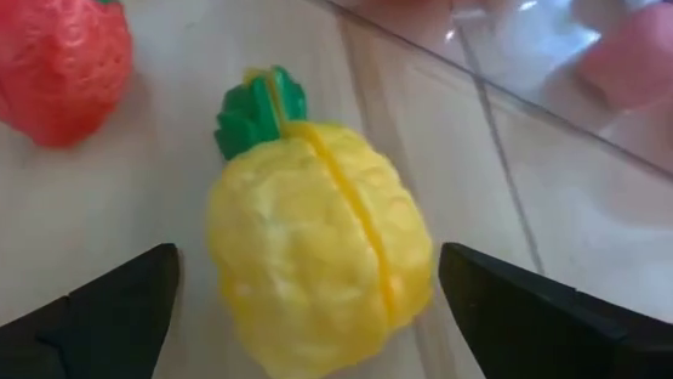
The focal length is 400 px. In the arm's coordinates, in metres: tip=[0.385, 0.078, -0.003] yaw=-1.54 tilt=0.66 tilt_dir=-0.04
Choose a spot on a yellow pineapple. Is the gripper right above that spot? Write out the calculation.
Yellow pineapple: at (314, 267)
Spot straight below the gripper: (322, 260)
Gap right in the image ~ -0.006 m
Gap up in the image ~ -0.007 m
Image right, in the arm's axes = (cos(yaw), sin(yaw)) = (cos(-1.54), sin(-1.54)) = (0.031, -1.000)
Image up, in the arm's axes = (-sin(yaw), cos(yaw)) = (1.000, 0.031)
Move = gap right * image right + gap up * image up = -0.006 * (0.031, -1.000) + (-0.007) * (1.000, 0.031) = (-0.007, 0.006) m
Target = tip + move = (0.385, 0.078) + (-0.007, 0.006) = (0.378, 0.084) m
Distance to move = sqrt((-0.007)**2 + 0.006**2) = 0.009 m
Lined up (within 0.02 m)? 0.009 < 0.02, so yes
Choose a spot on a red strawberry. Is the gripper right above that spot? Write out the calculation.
Red strawberry: at (30, 55)
Spot straight below the gripper: (322, 260)
Gap right in the image ~ -0.068 m
Gap up in the image ~ 0.040 m
Image right, in the arm's axes = (cos(yaw), sin(yaw)) = (cos(-1.54), sin(-1.54)) = (0.031, -1.000)
Image up, in the arm's axes = (-sin(yaw), cos(yaw)) = (1.000, 0.031)
Move = gap right * image right + gap up * image up = -0.068 * (0.031, -1.000) + 0.040 * (1.000, 0.031) = (0.038, 0.069) m
Target = tip + move = (0.385, 0.078) + (0.038, 0.069) = (0.423, 0.147) m
Distance to move = sqrt(0.038**2 + 0.069**2) = 0.079 m
Lined up (within 0.02 m)? 0.079 >= 0.02, so no
